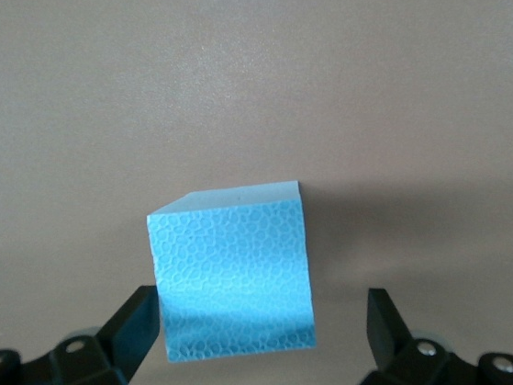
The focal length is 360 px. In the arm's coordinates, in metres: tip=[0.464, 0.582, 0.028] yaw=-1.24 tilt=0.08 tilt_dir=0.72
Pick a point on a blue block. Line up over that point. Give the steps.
Blue block: at (228, 246)
Going straight down, the gripper lands at: (266, 295)
Offset right in the picture ≈ -0.010 m
Offset up in the picture ≈ 0.031 m
Picture right, in the arm's axes = (cos(yaw), sin(yaw)) = (cos(-1.24), sin(-1.24)) = (0.325, -0.946)
Picture up, in the arm's axes = (-sin(yaw), cos(yaw)) = (0.946, 0.325)
Move = offset right × picture right + offset up × picture up = -0.010 × (0.325, -0.946) + 0.031 × (0.946, 0.325) = (0.026, 0.020) m
Target = tip + move = (0.464, 0.582) + (0.026, 0.020) = (0.490, 0.602) m
Distance to move = √(0.026² + 0.020²) = 0.033 m
Lined up before the move (within 0.02 m)? 0.033 ≥ 0.02, so no
